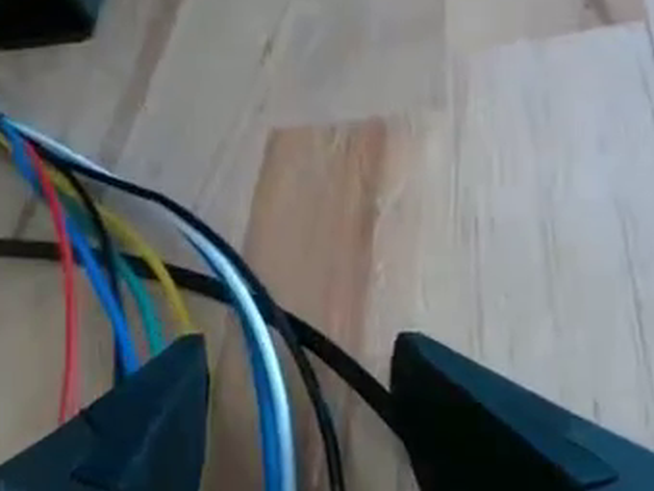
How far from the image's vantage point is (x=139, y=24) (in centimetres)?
18.1

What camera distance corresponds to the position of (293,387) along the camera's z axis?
4.20 inches

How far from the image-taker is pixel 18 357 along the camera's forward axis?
12.5cm

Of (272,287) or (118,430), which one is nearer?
(118,430)

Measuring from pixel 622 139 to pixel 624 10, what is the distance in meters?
0.034

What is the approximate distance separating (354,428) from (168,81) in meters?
0.107

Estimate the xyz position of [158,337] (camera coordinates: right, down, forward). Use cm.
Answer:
(-3.3, 1.8, 11.8)

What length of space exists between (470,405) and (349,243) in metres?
0.047

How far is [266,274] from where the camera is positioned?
4.77 inches

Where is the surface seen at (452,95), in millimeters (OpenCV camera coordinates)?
(26, -32, 136)

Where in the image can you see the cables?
[150,322]

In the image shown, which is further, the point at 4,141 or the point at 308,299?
the point at 4,141

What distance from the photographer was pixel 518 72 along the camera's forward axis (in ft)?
0.445

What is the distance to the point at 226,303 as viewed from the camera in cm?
12.0

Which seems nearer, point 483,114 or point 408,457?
point 408,457

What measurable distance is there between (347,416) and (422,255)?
33mm

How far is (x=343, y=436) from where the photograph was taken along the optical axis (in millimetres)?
101

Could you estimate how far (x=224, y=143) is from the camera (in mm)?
145
